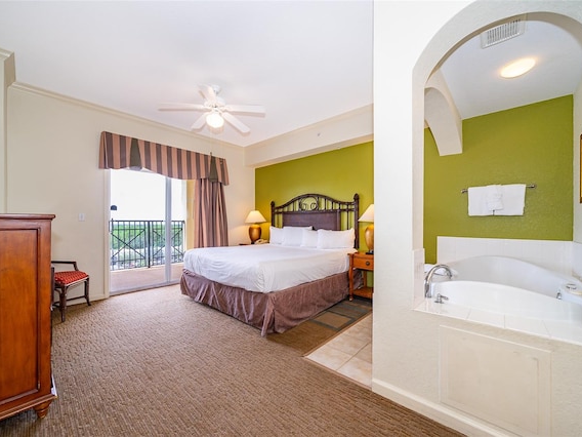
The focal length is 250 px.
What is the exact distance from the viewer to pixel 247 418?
1405 mm

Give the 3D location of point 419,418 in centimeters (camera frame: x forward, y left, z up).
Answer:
(139, -72, -112)

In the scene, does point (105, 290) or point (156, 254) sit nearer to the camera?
point (105, 290)

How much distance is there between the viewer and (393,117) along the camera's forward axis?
1532mm

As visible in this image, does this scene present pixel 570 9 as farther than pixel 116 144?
No

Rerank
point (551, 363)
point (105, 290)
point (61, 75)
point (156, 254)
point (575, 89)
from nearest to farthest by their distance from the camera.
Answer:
point (551, 363)
point (575, 89)
point (61, 75)
point (105, 290)
point (156, 254)

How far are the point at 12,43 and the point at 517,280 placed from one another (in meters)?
5.42

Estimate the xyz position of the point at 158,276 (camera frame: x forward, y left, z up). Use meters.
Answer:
(4.91, 2.64, -1.15)

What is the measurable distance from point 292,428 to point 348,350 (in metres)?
0.95

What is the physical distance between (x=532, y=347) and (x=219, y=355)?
202 cm

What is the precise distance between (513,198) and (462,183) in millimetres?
529

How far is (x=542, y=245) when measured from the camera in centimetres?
256

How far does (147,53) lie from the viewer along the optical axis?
7.90 feet

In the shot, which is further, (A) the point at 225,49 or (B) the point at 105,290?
(B) the point at 105,290

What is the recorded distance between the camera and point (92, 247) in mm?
3507

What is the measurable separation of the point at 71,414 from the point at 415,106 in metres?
2.71

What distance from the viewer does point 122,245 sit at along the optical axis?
5.27m

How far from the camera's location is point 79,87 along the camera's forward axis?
9.94 feet

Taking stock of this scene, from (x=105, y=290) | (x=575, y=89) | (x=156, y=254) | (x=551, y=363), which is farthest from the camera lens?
(x=156, y=254)

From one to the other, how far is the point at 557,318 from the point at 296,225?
373 cm

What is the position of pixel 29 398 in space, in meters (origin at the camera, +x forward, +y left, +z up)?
(1.33, 1.41, -0.97)

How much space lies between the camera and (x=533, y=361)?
1120 mm

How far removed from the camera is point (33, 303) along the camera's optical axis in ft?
4.37
